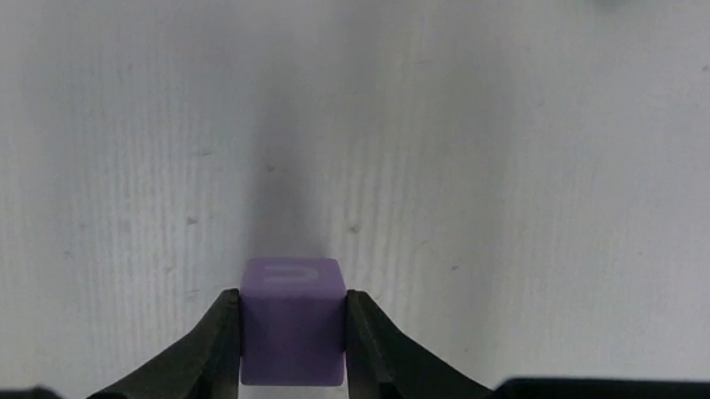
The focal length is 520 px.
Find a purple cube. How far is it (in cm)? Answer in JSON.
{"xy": [293, 320], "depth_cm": 13.6}
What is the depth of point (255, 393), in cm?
18.6
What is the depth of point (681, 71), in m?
0.170
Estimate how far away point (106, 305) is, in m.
0.177
